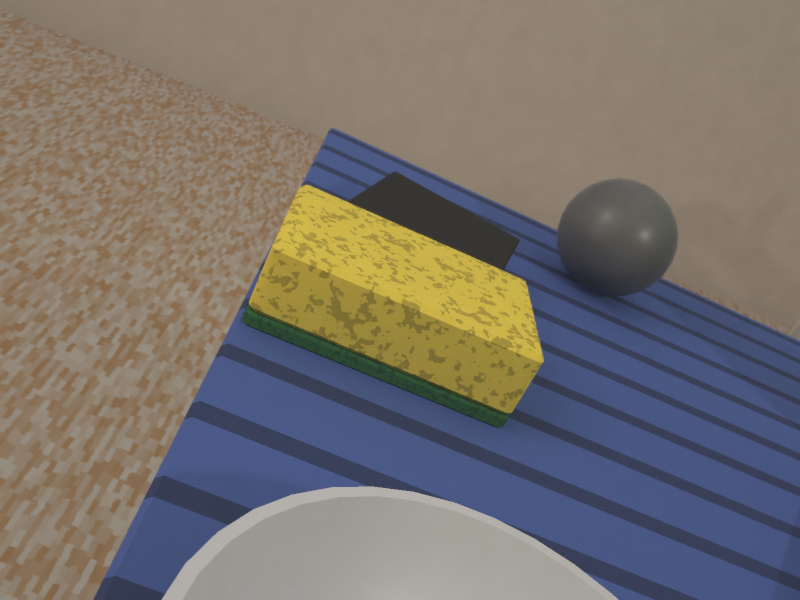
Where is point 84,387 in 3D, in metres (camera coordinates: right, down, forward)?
(-0.475, 0.132, 1.262)

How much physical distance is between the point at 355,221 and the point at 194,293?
1349mm

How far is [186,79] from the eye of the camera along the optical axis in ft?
8.696

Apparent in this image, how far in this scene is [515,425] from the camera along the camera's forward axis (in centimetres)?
31.6

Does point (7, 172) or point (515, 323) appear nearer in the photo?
point (515, 323)

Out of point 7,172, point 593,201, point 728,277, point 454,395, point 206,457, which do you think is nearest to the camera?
point 206,457

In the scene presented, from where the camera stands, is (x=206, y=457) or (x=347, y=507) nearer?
(x=347, y=507)

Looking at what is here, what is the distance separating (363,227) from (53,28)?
257.5cm

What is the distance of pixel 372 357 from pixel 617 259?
200 mm

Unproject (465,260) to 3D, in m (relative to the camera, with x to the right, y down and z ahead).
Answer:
(0.027, -0.016, 0.342)

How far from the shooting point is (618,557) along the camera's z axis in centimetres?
27.2

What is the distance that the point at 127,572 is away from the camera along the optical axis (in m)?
0.187

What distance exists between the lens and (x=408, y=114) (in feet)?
9.081

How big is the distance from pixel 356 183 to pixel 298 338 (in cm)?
19.1

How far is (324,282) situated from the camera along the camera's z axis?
284 millimetres

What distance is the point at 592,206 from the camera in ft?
1.486

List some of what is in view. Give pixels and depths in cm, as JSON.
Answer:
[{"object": "sponge", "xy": [397, 307], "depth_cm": 28.7}]

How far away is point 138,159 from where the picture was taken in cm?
202.6
